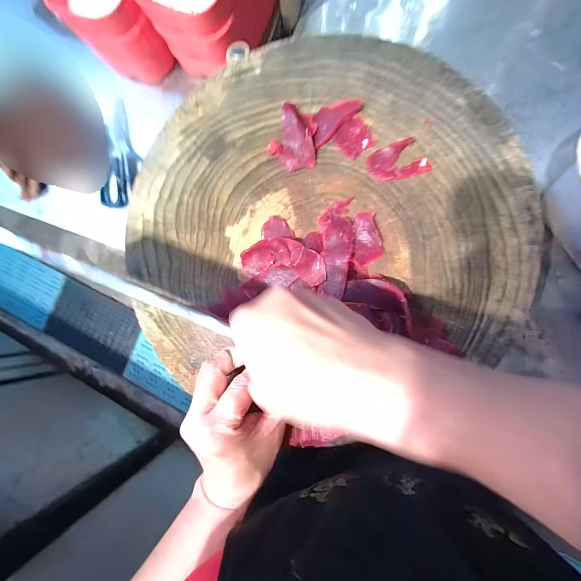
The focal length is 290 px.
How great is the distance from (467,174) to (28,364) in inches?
61.06

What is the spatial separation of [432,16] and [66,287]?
1626mm

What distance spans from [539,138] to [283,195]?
1.117 ft

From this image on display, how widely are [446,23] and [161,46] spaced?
1.275 ft

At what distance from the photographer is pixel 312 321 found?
0.159 m

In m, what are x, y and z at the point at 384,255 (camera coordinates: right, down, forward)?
(0.092, -0.035, 0.282)

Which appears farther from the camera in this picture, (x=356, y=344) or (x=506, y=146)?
(x=506, y=146)

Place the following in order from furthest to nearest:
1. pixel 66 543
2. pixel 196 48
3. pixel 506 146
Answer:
1. pixel 66 543
2. pixel 196 48
3. pixel 506 146

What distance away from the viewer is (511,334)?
262 mm

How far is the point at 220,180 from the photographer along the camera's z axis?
305 mm

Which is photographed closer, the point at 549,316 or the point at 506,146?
the point at 506,146

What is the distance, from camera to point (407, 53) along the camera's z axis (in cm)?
28.6

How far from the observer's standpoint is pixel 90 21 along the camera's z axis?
0.347 metres

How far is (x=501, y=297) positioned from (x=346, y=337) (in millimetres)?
198

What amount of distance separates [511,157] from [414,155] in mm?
85

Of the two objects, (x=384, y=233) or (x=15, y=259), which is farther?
(x=15, y=259)

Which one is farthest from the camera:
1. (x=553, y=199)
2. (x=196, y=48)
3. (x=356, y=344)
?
(x=196, y=48)

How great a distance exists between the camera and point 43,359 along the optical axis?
1.229m

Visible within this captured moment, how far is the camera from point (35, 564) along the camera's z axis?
0.570m

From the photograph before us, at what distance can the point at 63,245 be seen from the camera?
1.323 m

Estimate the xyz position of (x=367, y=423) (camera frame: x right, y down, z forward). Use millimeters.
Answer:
(37, 63, 136)

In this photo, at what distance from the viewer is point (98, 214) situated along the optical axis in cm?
53.7

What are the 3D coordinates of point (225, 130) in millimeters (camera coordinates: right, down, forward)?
(-69, -170, 305)
